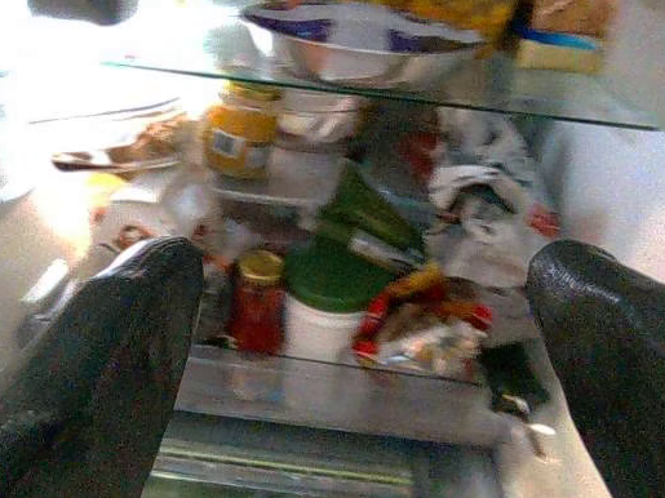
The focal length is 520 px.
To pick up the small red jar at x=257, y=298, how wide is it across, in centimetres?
4.5 cm.

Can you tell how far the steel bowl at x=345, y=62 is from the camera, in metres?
0.305 m.

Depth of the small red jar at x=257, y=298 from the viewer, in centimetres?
45.8 cm.

